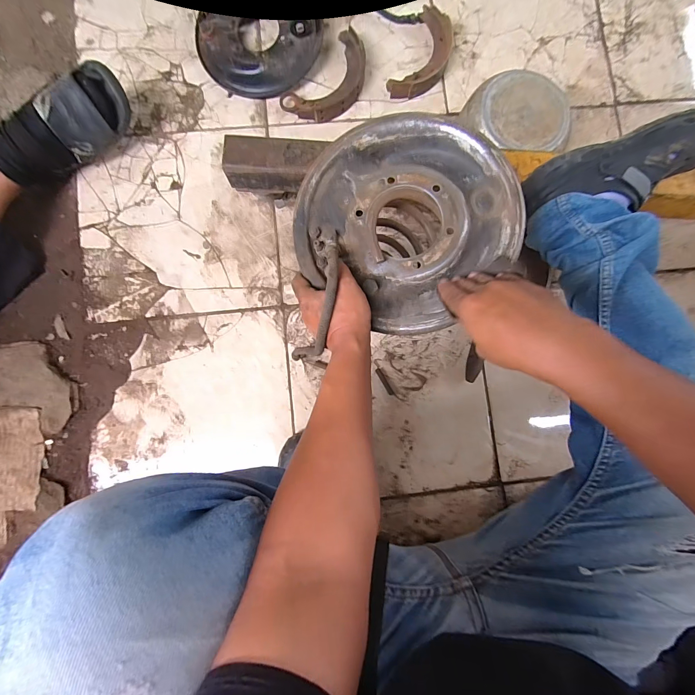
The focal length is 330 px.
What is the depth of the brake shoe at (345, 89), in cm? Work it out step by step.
Opposite edges: (355, 31), (283, 110)
Physical size across the line of sight ≈ 23.2 cm
Size in pixels = √((355 − 283)² + (110 − 31)²) = 107 px
Distance = focal length × physical size ÷ size in pixels = 330 × 23.2 ÷ 107 = 71.6 cm
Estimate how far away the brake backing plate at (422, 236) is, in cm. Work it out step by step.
Opposite edges: (293, 223), (526, 223)
Physical size across the line of sight ≈ 28.2 cm
Size in pixels = 526 − 293 = 233 px
Distance = focal length × physical size ÷ size in pixels = 330 × 28.2 ÷ 233 = 39.9 cm
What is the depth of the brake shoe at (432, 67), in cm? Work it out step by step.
Opposite edges: (435, 6), (392, 99)
Physical size across the line of sight ≈ 22.7 cm
Size in pixels = √((435 − 392)² + (99 − 6)²) = 102 px
Distance = focal length × physical size ÷ size in pixels = 330 × 22.7 ÷ 102 = 73.4 cm
